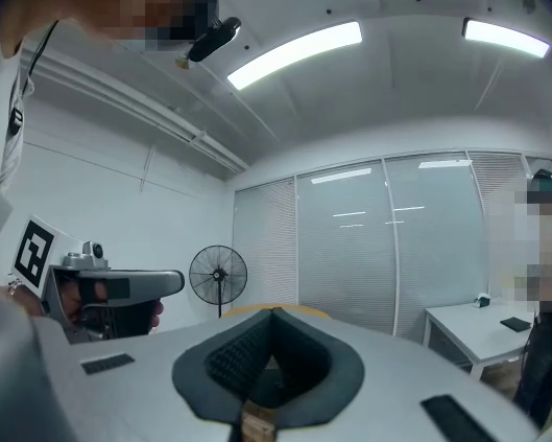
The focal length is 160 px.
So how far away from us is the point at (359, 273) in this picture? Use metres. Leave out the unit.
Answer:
1.492
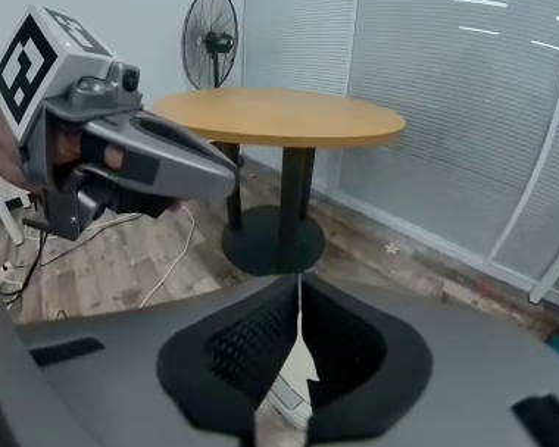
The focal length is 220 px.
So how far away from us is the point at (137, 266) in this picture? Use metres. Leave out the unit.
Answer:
1.043
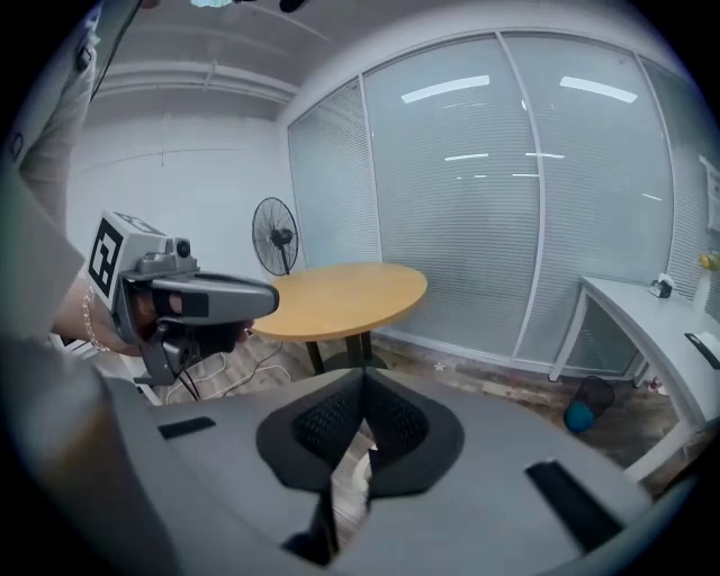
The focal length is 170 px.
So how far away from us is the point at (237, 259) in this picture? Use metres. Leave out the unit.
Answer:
1.554
